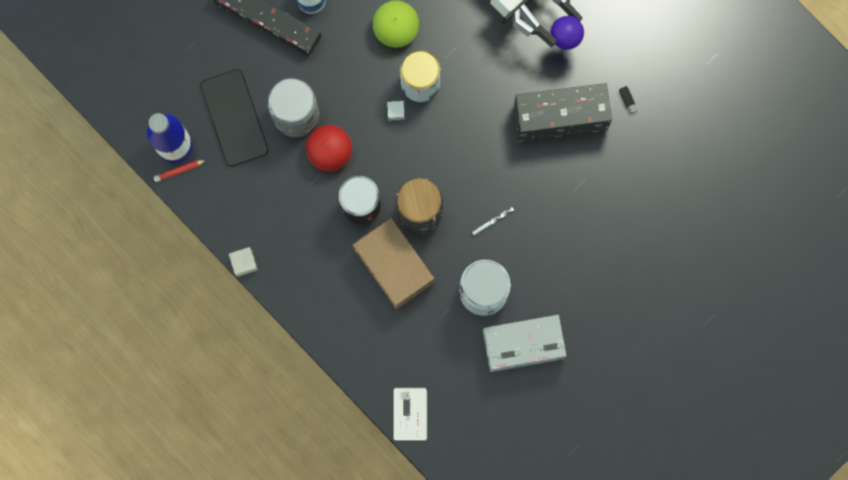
### From the camera, how far is the card located at (410, 414), in m?
3.74m

### How far away from the viewer does the spot at (243, 356) sit, in m?
4.40m

### Where along the depth axis is the box located at (393, 263), counting from the camera, in m?
3.70m

### I need to know which of the jar located at (293, 107) and the spot at (397, 466) is farther from the camera.
The spot at (397, 466)

### Work out whether the spot at (341, 438) or the spot at (274, 185) is the more distant one.
The spot at (341, 438)

### Could you estimate how far the spot at (798, 24) is from the camera, in m?
3.81m

### how far apart the box located at (393, 263) and the card located at (410, 414)
I need it in m.
0.26m

### Please estimate how far the spot at (185, 5) lies from the jar located at (293, 107). I need it in m.
0.31m

